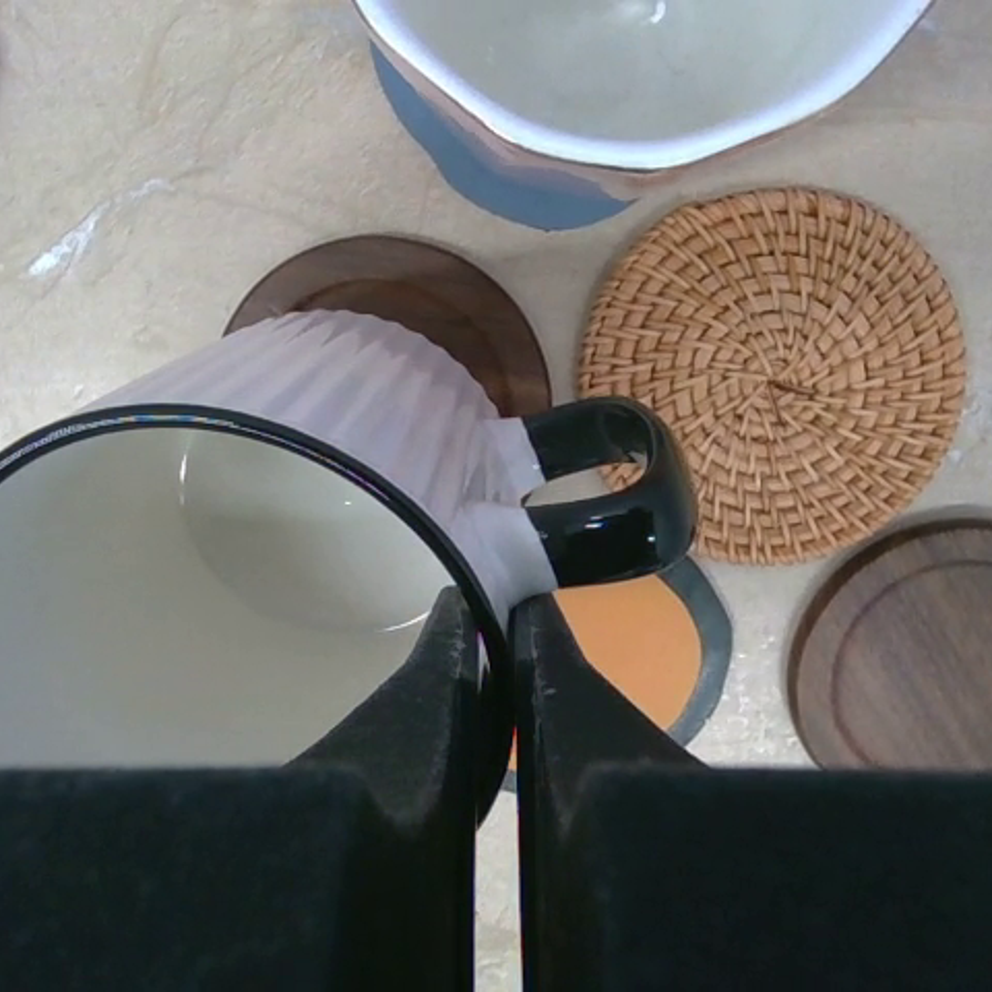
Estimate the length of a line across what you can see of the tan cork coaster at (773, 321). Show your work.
Actual size ≈ 9.9 cm
Opposite edges: (671, 213), (896, 512)
Size in the image = √((896 − 671)² + (512 − 213)²) = 374 px
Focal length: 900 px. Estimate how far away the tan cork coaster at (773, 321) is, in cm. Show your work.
Depth = focal length × actual size / size in the image = 900 × 9.9 / 374 = 23.8 cm
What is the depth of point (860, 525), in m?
0.240
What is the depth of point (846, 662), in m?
0.250
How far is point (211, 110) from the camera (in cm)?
22.4
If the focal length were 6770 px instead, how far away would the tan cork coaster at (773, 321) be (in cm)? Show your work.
Depth = focal length × actual size / size in the image = 6770 × 9.9 / 374 = 179.2 cm
